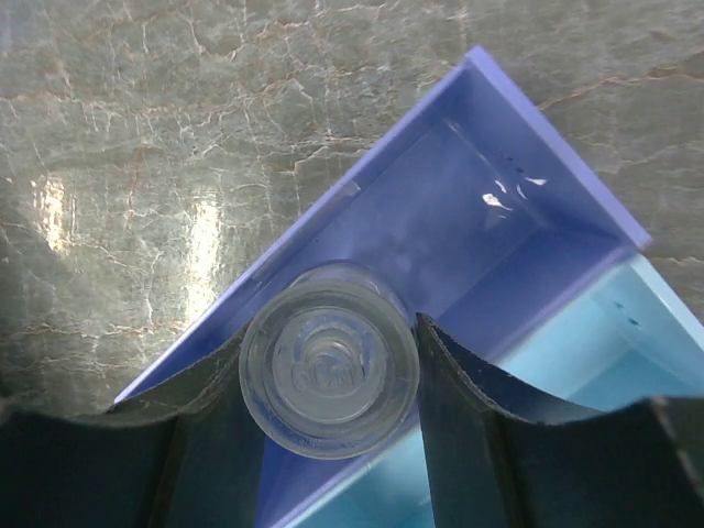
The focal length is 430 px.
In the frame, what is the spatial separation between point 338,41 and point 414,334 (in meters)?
0.137

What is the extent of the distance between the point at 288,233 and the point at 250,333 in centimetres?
4.2

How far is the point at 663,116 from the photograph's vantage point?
0.184 meters

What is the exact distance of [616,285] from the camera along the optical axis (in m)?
0.151

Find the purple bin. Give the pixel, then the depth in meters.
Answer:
(446,237), 0.198 meters

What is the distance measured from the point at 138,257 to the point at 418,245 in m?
0.141

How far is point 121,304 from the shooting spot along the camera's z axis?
0.732ft

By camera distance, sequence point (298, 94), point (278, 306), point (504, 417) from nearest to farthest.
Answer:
1. point (504, 417)
2. point (278, 306)
3. point (298, 94)

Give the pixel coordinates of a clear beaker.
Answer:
[328,383]

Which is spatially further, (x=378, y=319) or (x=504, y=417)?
(x=378, y=319)

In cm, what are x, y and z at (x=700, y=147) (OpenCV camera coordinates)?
(15.2, -5.1, 18.5)

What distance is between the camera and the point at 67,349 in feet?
0.757

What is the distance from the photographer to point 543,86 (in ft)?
0.612

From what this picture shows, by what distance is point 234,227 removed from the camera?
0.690 feet

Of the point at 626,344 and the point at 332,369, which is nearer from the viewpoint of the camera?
the point at 332,369

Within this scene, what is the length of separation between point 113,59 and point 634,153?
0.243 m

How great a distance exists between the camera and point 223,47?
19.7 centimetres

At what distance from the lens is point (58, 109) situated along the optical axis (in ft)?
0.685

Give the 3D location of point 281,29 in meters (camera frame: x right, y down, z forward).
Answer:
(-0.031, -0.107, 0.193)
